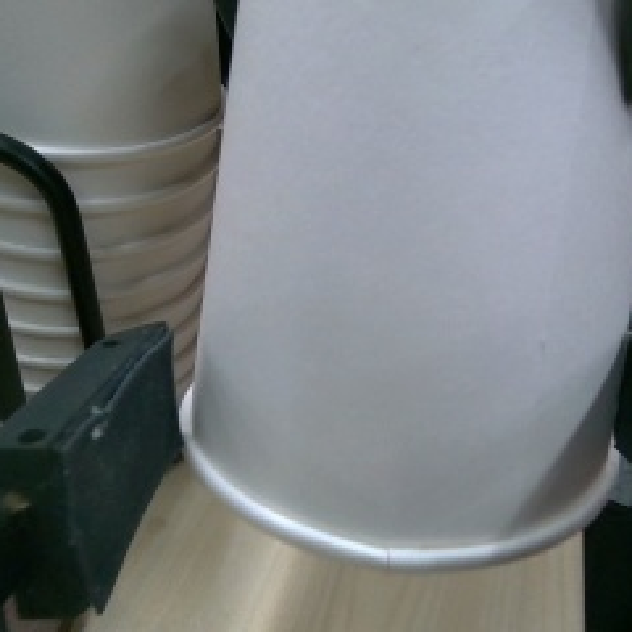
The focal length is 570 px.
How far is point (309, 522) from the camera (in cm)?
8.7
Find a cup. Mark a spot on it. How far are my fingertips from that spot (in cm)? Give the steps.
Where the fingertips would meet: at (391, 354), depth ≈ 11.4 cm
Cup: at (417, 264), depth ≈ 6.8 cm
Forward = object depth - fingertip depth = 6.8 - 11.4 = -4.6 cm
Right of the fingertips ≈ -0.1 cm
Down from the fingertips ≈ -1.4 cm
Total distance = sqrt(forward^2 + right^2 + down^2) = sqrt((-4.6)^2 + (-0.1)^2 + (-1.4)^2) = 4.8 cm
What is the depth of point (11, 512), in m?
0.063
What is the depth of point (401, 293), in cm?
7.1
